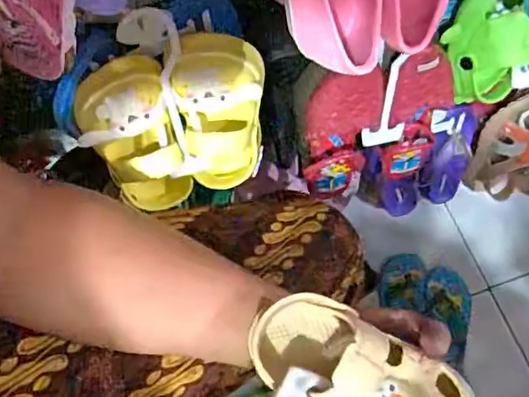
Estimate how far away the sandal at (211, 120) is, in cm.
47.4
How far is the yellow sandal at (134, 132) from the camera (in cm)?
47.2
